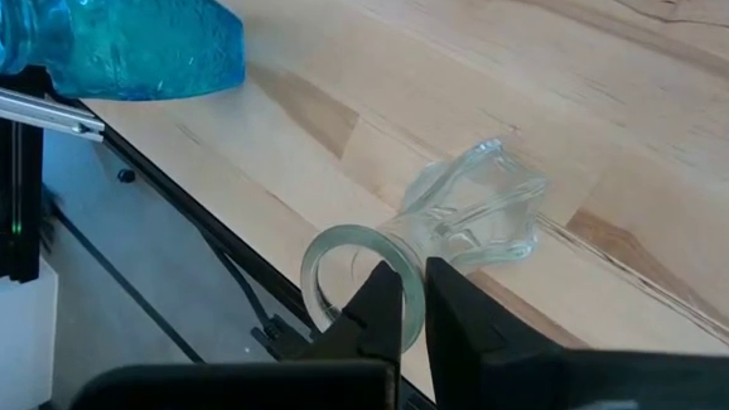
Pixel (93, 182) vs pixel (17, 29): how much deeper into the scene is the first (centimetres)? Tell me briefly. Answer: It's 190.6 cm deeper.
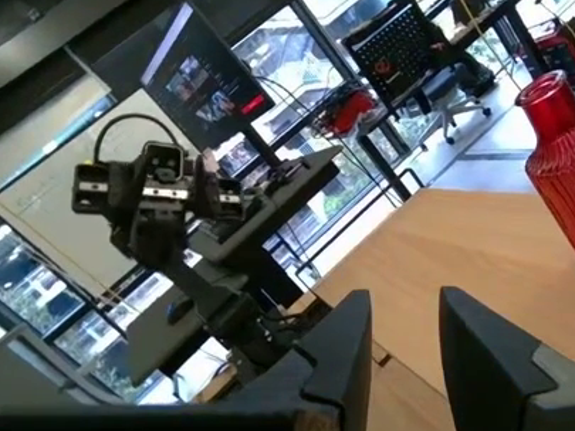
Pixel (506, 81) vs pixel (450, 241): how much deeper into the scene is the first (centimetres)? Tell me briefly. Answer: It's 310.4 cm deeper.
